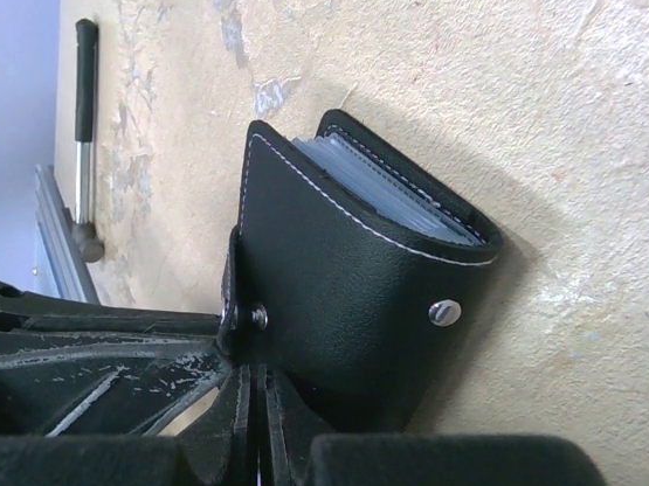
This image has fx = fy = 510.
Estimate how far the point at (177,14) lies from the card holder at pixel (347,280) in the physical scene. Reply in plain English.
My estimate is 18 cm.
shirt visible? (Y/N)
N
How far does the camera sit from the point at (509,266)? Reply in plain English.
Somewhere near 11 cm.
